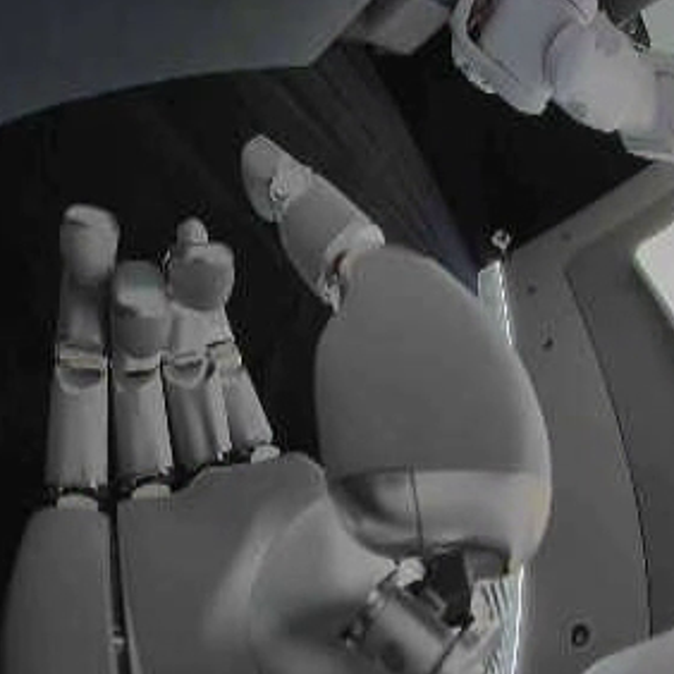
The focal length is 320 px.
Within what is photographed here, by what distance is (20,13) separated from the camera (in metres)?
0.09

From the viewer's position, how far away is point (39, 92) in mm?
159

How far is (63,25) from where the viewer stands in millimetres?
131

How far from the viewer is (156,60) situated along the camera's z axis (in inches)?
10.51

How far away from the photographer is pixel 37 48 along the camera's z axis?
126 mm

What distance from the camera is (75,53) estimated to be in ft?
0.54

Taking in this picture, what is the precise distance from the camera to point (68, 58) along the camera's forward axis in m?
0.16

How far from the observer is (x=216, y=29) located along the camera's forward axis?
30.7 cm

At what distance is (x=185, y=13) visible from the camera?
0.24 meters
